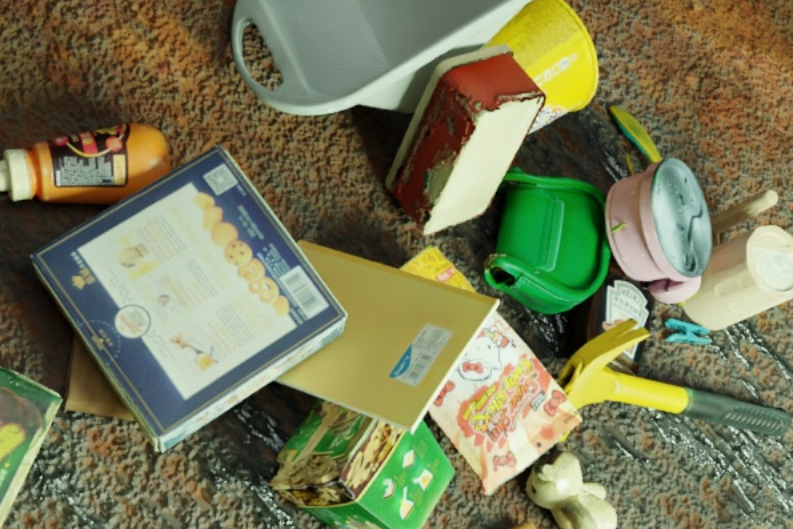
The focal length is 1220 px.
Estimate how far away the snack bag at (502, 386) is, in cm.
108.4
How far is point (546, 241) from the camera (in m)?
1.141
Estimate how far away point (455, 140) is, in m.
1.049
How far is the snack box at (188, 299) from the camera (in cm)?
97.1
